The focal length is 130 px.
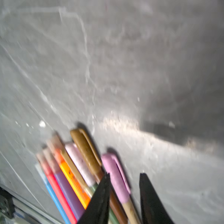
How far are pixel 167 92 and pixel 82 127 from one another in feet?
0.351

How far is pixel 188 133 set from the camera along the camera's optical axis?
0.105 m

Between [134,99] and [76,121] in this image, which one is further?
[76,121]

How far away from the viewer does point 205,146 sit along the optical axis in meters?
0.102

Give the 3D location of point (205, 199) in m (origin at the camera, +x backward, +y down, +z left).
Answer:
(-0.115, 0.080, -0.091)

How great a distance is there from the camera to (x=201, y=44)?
0.274ft

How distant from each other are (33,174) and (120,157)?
198 millimetres

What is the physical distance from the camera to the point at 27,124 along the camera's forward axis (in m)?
0.212

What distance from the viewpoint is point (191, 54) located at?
0.289 feet

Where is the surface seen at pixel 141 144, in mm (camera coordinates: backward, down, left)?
(-130, 32, -32)

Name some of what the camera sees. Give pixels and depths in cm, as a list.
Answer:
- pink-capped pen (116, 174): 14.7 cm

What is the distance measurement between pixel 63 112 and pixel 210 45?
0.163 meters

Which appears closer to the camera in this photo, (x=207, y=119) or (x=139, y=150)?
(x=207, y=119)

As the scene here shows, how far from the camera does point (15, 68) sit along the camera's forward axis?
185mm

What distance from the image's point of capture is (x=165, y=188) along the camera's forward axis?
5.21 inches

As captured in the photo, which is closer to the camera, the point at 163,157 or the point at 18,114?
the point at 163,157

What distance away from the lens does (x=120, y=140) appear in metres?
0.140

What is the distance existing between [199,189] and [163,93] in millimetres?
95
